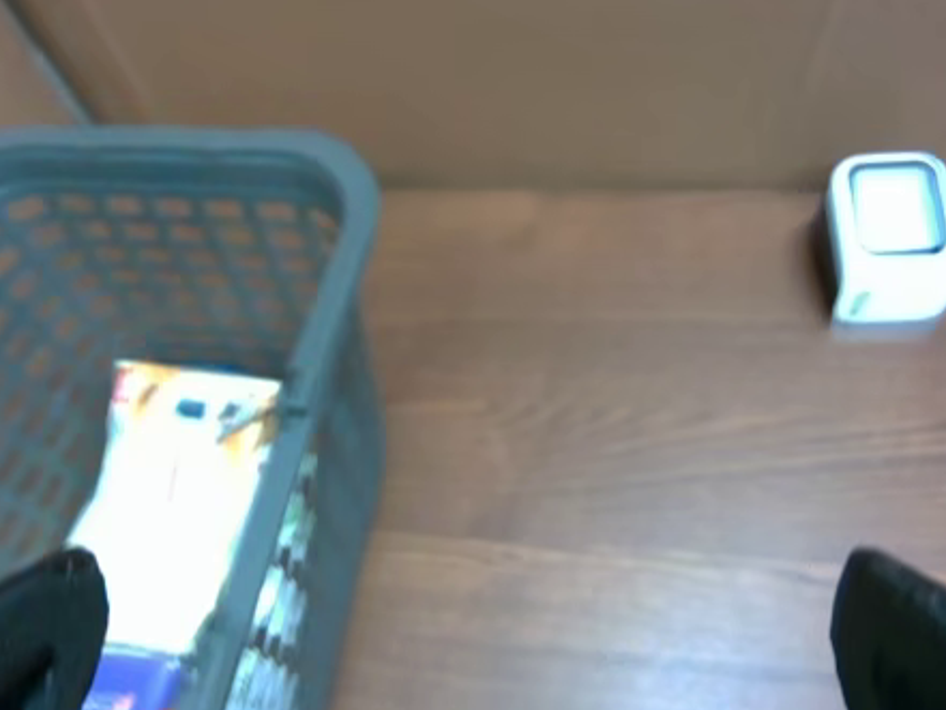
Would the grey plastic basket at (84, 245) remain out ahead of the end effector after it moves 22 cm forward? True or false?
True
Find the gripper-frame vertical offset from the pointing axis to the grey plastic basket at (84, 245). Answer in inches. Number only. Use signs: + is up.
-2.4
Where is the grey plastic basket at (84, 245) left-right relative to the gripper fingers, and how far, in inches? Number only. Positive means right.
-8.9
